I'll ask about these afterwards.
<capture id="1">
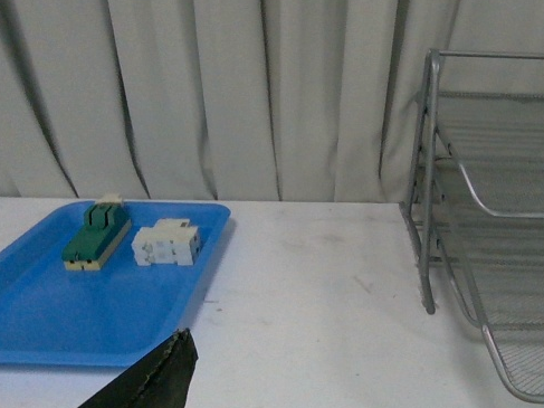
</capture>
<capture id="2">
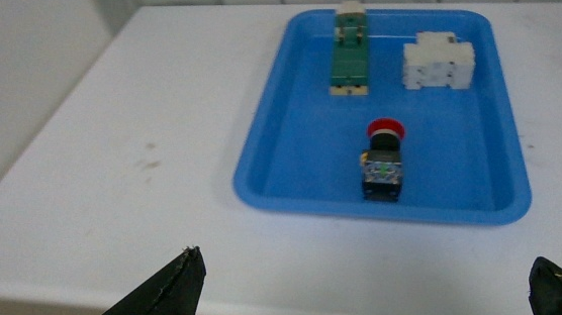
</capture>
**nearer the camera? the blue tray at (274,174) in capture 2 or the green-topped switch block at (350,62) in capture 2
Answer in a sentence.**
Between the blue tray at (274,174) in capture 2 and the green-topped switch block at (350,62) in capture 2, the one that comes first in depth is the blue tray.

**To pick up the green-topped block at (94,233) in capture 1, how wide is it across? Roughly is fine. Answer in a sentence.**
To fit around the green-topped block at (94,233) in capture 1, the fingers should spread 5 cm.

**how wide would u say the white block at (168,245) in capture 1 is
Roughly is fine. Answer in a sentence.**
The width of the white block at (168,245) in capture 1 is 8 cm.

